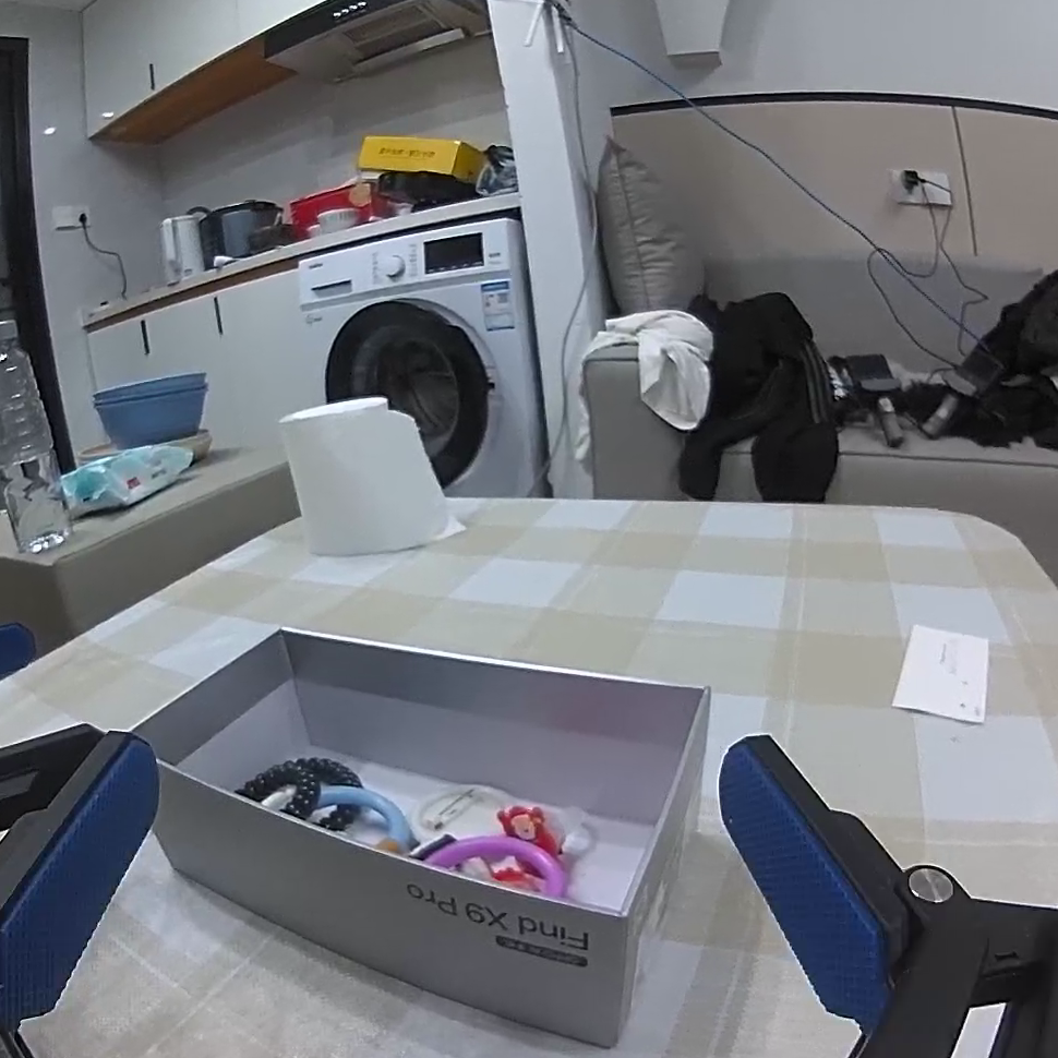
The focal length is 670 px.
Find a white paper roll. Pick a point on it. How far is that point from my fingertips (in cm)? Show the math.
Where the fingertips would meet: pixel (448, 729), depth ≈ 12.9 cm
White paper roll: pixel (364, 480), depth ≈ 54.9 cm
Ahead = object depth − fingertip depth = 54.9 − 12.9 = 42.0 cm
Right of the fingertips ≈ -6.5 cm
Down from the fingertips ≈ -8.9 cm
Straight-line distance = √(ahead² + right² + down²) = √(42.0² + (-6.5)² + (-8.9)²) = 43.4 cm
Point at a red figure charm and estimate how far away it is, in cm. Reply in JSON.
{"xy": [525, 824], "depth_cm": 21.3}
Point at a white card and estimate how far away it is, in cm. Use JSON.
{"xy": [942, 673], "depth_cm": 26.8}
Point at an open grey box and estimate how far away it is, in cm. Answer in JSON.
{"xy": [512, 944], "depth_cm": 14.4}
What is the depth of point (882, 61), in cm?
117.4
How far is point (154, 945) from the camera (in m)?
0.192
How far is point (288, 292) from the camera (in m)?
1.748
